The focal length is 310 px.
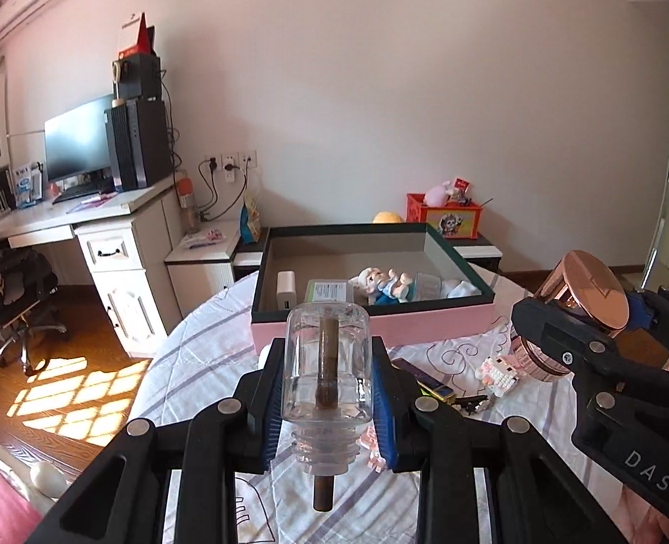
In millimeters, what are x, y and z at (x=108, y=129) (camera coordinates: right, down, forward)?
(-875, -552, 867)

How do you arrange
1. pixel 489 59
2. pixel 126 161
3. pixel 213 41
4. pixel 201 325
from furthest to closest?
pixel 489 59
pixel 213 41
pixel 126 161
pixel 201 325

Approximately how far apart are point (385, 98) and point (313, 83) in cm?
33.2

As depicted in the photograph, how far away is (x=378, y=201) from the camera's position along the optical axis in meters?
1.472

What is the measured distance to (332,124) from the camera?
1284 millimetres

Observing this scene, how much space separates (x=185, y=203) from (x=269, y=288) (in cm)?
111.0

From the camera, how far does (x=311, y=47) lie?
110.3 centimetres

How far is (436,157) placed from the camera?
1.386 metres

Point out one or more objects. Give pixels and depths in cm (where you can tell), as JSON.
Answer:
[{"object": "open box", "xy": [376, 326]}, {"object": "pink brick toy", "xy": [499, 371], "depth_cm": 26.2}, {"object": "pink jar", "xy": [594, 290]}, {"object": "counter", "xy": [211, 338], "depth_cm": 33.7}, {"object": "white charger", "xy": [287, 288], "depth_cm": 36.4}, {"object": "doll", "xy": [384, 283], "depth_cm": 37.7}]

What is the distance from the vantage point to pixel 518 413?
0.238m

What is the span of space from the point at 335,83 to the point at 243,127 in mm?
461

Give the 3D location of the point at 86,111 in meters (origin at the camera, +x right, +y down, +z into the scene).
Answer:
(-1.170, -0.759, 0.955)

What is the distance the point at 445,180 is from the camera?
56.85 inches

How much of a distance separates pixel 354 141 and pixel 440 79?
21.20 inches

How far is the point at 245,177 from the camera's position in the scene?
1.359 metres

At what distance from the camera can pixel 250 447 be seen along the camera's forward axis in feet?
0.217

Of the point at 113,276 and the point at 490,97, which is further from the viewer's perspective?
the point at 490,97

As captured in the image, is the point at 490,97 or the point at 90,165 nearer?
the point at 90,165
